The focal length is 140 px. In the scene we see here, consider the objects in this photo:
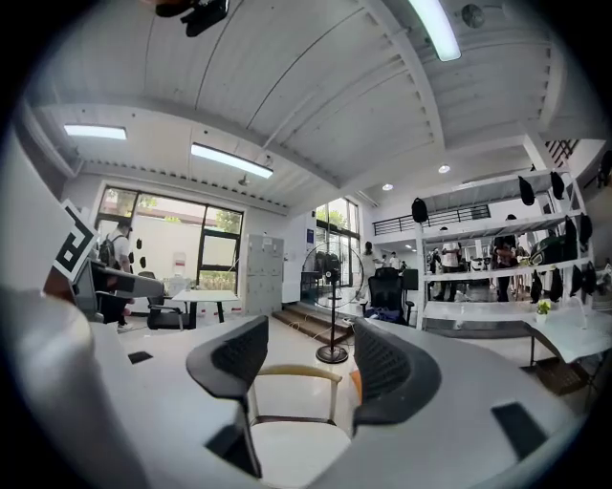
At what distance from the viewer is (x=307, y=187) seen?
325.3 cm

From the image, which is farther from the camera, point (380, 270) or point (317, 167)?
point (317, 167)

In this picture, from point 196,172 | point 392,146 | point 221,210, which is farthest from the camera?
point 221,210

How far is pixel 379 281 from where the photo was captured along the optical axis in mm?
2093

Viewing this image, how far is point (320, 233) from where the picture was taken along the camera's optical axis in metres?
5.69

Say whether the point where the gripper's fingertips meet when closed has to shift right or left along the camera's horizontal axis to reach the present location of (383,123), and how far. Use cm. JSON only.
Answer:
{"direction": "right", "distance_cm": 101.1}

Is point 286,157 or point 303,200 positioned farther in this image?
point 303,200

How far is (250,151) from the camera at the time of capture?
2074 millimetres

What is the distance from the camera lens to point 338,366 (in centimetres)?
138.3

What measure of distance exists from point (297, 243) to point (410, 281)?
3317mm

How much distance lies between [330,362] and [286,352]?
2.036ft

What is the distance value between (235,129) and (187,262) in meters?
3.02

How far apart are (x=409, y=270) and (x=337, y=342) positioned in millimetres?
2022

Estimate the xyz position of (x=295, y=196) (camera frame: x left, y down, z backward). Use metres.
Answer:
(0.379, -1.231, -3.657)

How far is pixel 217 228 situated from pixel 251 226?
88.5 centimetres

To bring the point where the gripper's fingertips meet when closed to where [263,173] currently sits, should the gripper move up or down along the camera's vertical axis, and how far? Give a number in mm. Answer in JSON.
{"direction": "up", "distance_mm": 1185}

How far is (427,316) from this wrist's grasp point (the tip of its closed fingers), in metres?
1.71

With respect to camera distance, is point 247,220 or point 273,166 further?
point 247,220

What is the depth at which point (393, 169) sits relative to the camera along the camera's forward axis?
7.159ft

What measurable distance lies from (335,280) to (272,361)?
4.259 feet

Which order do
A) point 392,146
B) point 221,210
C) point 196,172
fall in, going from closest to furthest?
point 392,146, point 196,172, point 221,210

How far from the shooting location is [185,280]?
7.418 feet

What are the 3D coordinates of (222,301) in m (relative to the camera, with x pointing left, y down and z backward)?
(0.971, 0.647, -1.408)

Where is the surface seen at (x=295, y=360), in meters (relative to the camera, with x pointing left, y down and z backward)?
(0.182, 1.469, -1.516)

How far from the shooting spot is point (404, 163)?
2023mm

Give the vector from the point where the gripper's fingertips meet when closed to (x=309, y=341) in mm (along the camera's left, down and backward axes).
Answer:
(-3, 1516, -1947)

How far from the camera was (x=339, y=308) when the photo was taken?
3.00 m
